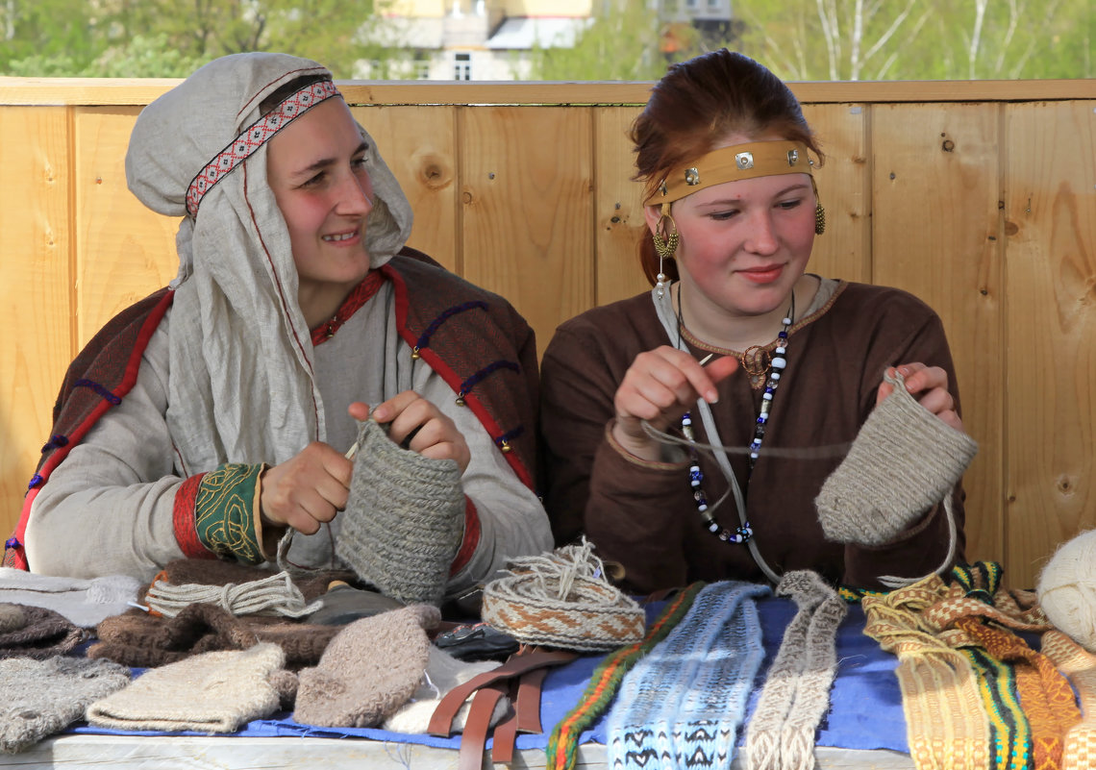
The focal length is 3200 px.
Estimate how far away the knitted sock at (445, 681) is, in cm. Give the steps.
Edge pixels: (395, 712), (507, 711)
Real span ≈ 9.2 cm
Span in the image = √((507 - 395)² + (712 - 711)²) = 112 px
Distance = focal length × real span / span in the image = 3200 × 9.2 / 112 = 262.9 cm
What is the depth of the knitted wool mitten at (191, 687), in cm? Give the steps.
Edge pixels: (92, 724), (294, 673)
Real span ≈ 17.1 cm
Span in the image = √((294 - 92)² + (724 - 673)²) = 208 px
Distance = focal length × real span / span in the image = 3200 × 17.1 / 208 = 263.1 cm
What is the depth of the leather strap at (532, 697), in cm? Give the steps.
Edge pixels: (532, 671), (527, 732)
Real span ≈ 5.1 cm
Span in the image = √((532 - 527)² + (732 - 671)²) = 61 px
Distance = focal length × real span / span in the image = 3200 × 5.1 / 61 = 267.5 cm
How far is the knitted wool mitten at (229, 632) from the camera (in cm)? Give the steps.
Edge pixels: (96, 629), (338, 633)
Real span ≈ 20.8 cm
Span in the image = √((338 - 96)² + (633 - 629)²) = 242 px
Distance = focal length × real span / span in the image = 3200 × 20.8 / 242 = 275.0 cm
